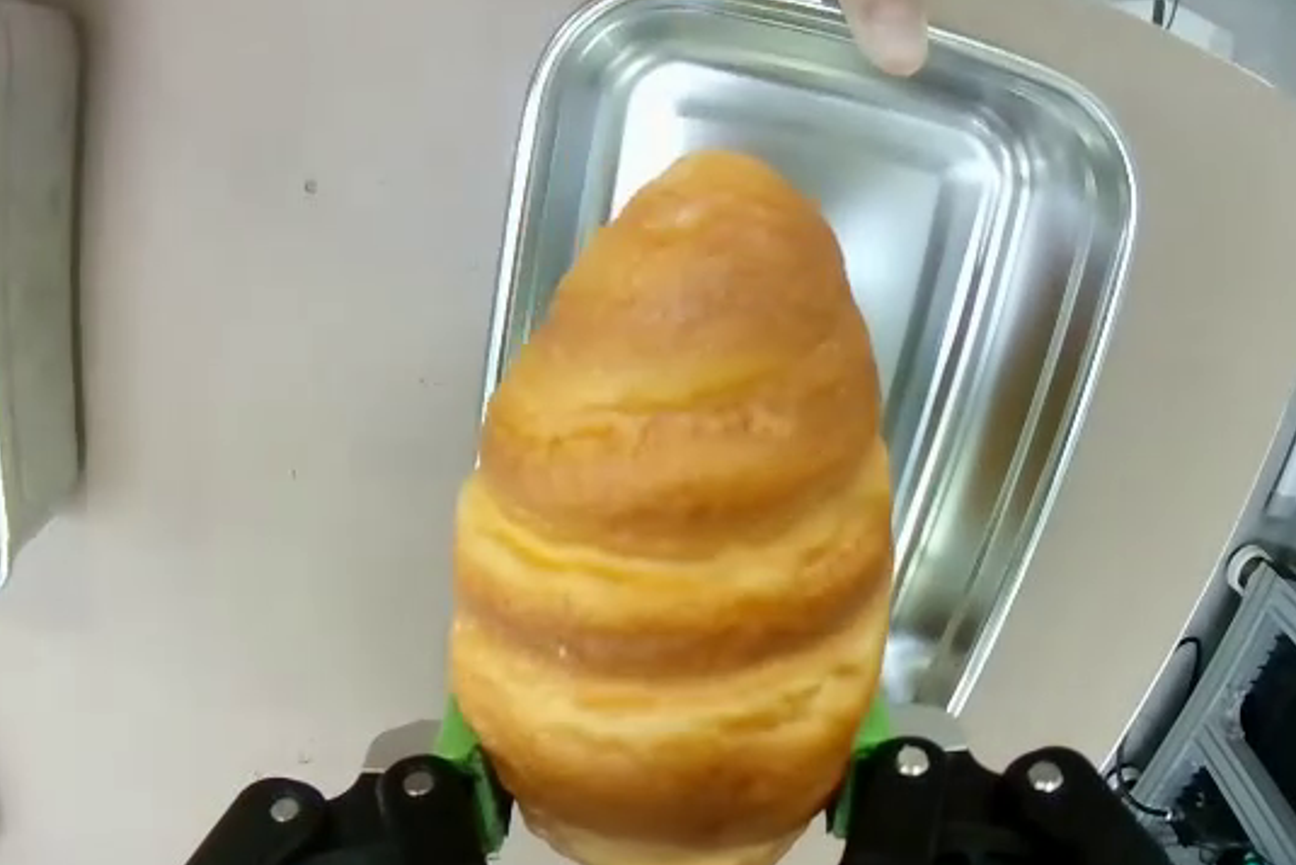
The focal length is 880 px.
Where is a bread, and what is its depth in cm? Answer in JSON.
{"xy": [672, 548], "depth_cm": 9.2}
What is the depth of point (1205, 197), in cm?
20.5
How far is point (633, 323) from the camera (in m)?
0.091
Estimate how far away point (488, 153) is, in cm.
21.4
